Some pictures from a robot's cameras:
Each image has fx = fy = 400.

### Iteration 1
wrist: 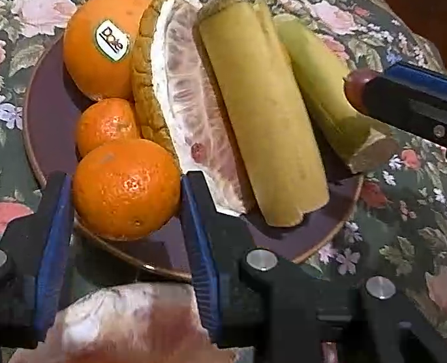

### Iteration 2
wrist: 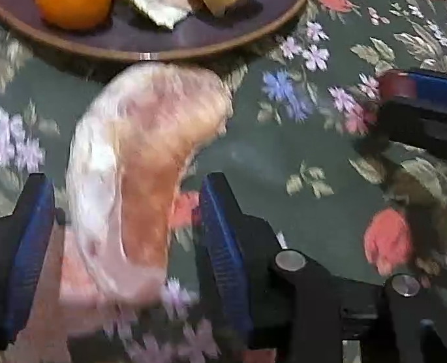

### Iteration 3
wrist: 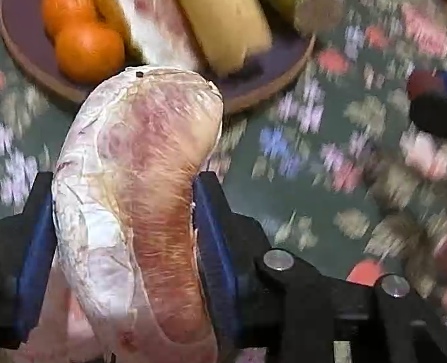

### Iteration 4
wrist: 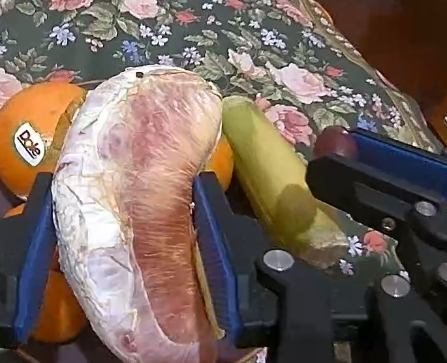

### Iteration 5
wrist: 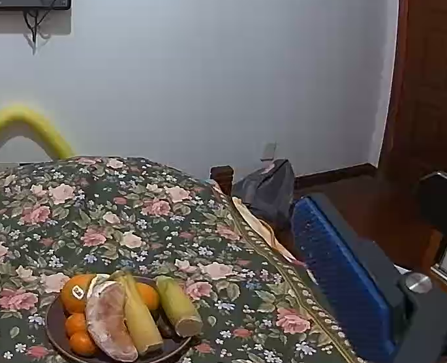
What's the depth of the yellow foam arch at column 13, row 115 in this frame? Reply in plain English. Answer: Close to 57.2 inches.
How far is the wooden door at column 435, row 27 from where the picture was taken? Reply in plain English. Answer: About 76.2 inches from the camera.
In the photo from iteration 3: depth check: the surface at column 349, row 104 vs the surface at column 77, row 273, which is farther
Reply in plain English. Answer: The surface at column 349, row 104 is more distant.
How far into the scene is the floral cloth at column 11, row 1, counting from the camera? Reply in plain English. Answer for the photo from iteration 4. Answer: About 11.1 inches from the camera.
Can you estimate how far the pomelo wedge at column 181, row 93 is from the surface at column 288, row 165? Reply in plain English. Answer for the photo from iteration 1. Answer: Just about 2.2 inches.
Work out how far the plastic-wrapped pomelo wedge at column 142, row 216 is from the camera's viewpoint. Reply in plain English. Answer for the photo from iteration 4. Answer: That's 4.2 inches.
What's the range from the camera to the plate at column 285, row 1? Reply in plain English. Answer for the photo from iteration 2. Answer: 7.3 inches, roughly.
